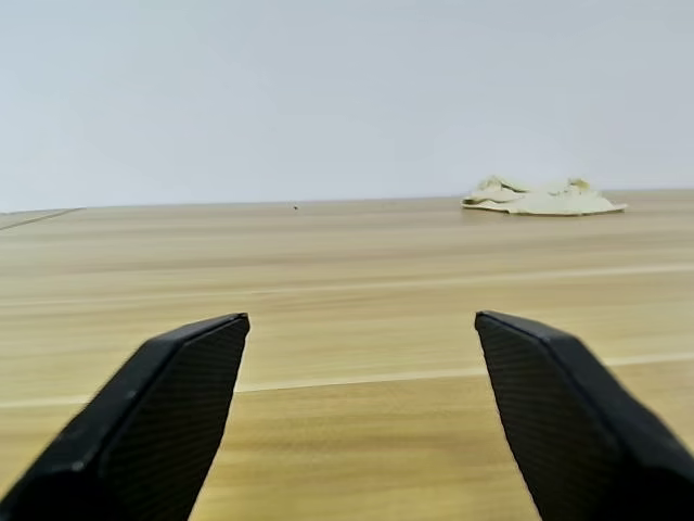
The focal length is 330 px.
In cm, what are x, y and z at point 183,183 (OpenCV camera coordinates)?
(-29.4, -17.1, 56.7)

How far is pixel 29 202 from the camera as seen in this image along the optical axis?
0.559 m

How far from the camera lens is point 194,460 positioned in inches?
2.76

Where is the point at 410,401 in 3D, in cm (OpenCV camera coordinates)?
(2.7, 5.6, 15.6)

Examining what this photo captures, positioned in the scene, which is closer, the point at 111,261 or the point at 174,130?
the point at 111,261

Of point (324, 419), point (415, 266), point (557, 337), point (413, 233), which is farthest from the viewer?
point (413, 233)

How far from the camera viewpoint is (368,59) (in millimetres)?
502

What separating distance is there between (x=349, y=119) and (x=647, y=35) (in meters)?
0.504

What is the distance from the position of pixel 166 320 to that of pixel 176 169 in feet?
1.367

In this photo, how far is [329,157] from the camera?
563 millimetres

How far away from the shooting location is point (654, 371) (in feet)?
0.567

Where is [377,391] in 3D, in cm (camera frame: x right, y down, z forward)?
(1.2, 5.3, 16.2)

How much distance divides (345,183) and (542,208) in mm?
324

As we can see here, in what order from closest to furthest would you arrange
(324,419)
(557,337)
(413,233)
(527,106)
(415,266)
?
(557,337) → (324,419) → (415,266) → (413,233) → (527,106)

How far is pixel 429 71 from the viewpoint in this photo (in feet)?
1.697

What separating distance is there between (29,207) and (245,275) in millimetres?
542

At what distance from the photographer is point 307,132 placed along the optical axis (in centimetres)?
54.1

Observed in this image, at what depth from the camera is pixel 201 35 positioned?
471mm

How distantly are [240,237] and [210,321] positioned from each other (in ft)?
1.173

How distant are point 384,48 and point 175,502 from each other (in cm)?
59.5

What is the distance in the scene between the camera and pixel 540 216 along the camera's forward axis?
498mm

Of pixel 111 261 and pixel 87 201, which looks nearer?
pixel 111 261

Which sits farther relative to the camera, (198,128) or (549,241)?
(198,128)
